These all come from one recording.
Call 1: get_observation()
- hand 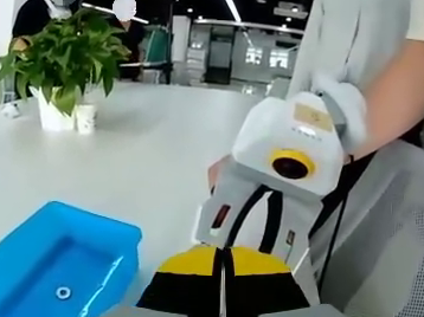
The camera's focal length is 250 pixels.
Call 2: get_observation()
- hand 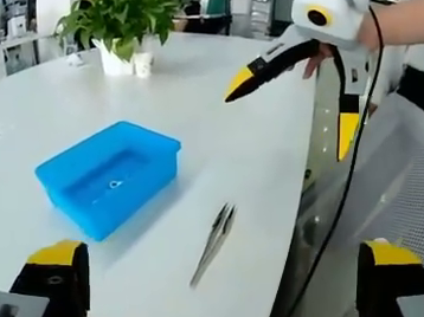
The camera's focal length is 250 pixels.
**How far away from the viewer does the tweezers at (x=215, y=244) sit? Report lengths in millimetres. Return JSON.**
{"value_mm": 259}

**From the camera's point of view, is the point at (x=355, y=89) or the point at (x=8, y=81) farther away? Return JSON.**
{"value": "point at (x=8, y=81)"}

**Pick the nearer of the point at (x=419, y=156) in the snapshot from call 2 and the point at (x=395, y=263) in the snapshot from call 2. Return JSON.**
{"value": "point at (x=395, y=263) in the snapshot from call 2"}

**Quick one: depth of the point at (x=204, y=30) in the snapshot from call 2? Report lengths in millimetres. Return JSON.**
{"value_mm": 1797}

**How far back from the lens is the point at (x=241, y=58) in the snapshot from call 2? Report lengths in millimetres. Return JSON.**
{"value_mm": 1030}

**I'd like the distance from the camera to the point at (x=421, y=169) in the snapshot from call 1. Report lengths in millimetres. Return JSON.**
{"value_mm": 230}

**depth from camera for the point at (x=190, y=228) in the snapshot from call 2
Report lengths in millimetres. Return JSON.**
{"value_mm": 275}

